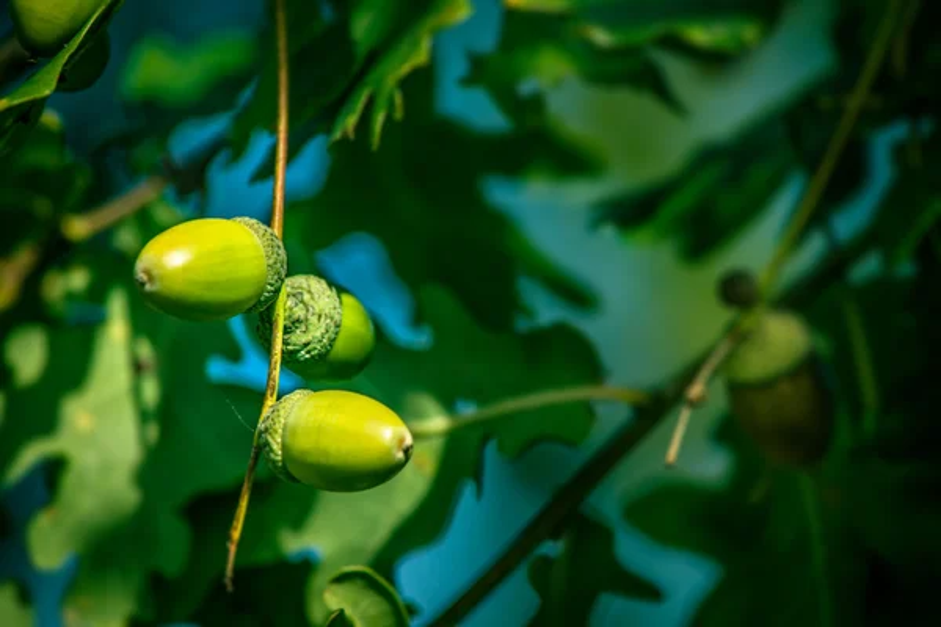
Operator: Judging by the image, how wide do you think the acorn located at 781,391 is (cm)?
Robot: 1.7 cm
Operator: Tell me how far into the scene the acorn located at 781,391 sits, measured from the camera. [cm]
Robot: 28.6 cm
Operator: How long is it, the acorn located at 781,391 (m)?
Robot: 0.028 m
